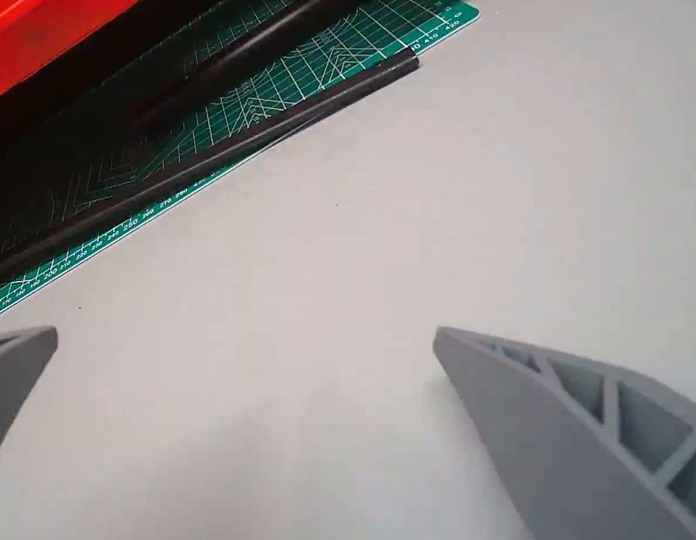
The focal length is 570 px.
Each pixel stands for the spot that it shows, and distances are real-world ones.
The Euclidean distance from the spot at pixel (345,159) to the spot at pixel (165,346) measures 94mm.
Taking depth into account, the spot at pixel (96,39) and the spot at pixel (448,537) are 441mm apart.
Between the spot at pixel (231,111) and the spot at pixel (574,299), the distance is 197mm.
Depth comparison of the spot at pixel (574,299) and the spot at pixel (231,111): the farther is the spot at pixel (231,111).
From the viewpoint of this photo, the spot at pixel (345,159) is 213mm away.
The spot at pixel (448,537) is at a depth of 119mm.
